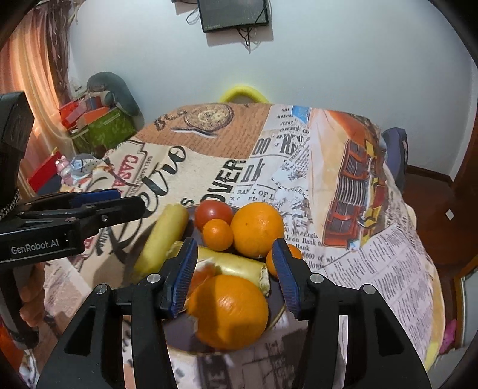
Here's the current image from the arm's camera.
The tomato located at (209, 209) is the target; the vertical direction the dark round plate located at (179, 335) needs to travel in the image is up.
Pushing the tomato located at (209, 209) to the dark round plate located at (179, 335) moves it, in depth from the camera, closer
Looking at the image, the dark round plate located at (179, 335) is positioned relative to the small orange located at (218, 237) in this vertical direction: down.
